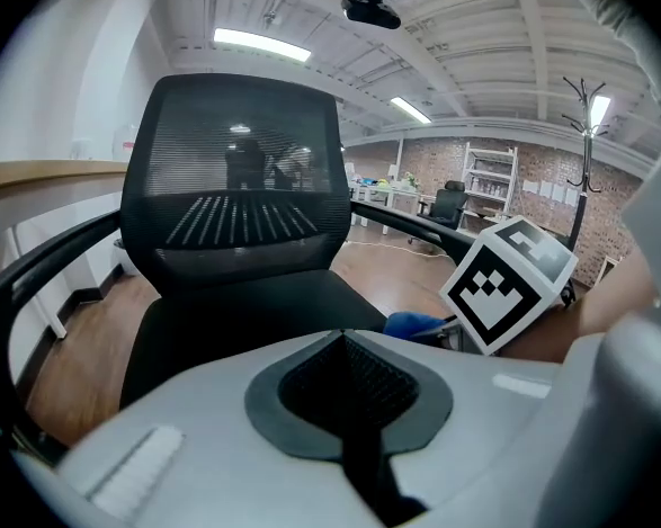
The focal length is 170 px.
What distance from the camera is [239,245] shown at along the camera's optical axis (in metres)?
0.344

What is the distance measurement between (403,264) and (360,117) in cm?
450.2

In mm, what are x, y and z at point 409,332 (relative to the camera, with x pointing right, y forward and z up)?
(108, 215, -97)

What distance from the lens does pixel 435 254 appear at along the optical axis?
209.9 cm

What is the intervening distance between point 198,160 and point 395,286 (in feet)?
4.560

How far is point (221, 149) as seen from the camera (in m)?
0.273

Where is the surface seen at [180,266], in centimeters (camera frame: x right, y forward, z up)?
(-30.9, 29.0, -1.0)

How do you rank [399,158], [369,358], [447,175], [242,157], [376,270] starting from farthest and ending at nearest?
[399,158] > [447,175] > [376,270] > [242,157] > [369,358]

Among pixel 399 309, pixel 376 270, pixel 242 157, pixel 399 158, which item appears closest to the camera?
pixel 242 157

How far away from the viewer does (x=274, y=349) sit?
8.7 cm

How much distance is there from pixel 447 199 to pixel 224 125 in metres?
2.935

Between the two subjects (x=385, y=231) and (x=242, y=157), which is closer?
(x=242, y=157)

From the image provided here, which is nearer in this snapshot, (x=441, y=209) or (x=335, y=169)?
(x=335, y=169)

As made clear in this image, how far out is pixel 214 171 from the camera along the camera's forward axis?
27.6cm

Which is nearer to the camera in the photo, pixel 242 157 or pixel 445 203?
pixel 242 157

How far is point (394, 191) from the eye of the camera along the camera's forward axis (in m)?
2.517

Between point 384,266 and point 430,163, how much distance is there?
13.233ft

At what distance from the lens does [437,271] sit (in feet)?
5.333

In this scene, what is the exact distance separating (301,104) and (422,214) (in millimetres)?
2506

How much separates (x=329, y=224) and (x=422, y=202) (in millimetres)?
2505

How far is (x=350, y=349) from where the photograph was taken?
10.0 cm

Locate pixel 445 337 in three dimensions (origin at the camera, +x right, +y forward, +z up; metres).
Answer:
(0.109, 0.139, -0.073)

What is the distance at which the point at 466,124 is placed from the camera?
98.64 inches
